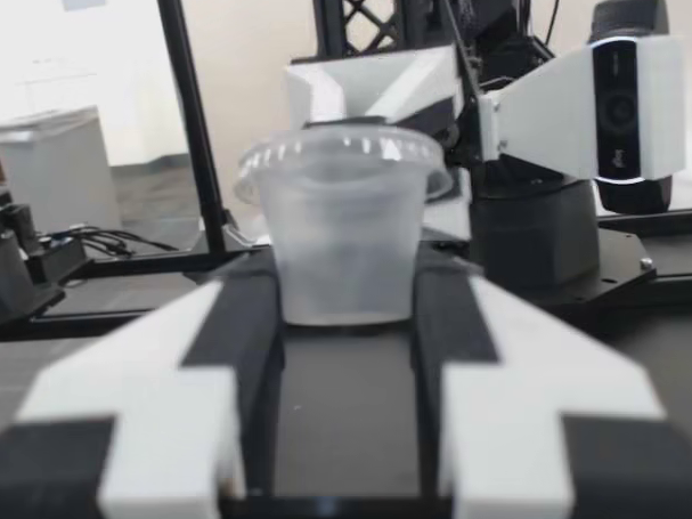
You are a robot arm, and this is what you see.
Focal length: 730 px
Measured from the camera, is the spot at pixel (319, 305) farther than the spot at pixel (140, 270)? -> No
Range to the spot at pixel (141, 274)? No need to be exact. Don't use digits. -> Eight hundred twenty millimetres
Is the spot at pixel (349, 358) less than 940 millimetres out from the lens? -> Yes
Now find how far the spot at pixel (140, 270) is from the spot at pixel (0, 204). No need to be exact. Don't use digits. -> One hundred sixty-three millimetres
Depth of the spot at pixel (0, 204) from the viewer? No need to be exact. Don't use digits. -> Seven hundred thirty-two millimetres
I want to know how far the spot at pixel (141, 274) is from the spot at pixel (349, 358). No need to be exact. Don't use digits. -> Three hundred seventy-four millimetres
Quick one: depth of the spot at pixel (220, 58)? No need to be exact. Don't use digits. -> Seven hundred sixty-seven millimetres
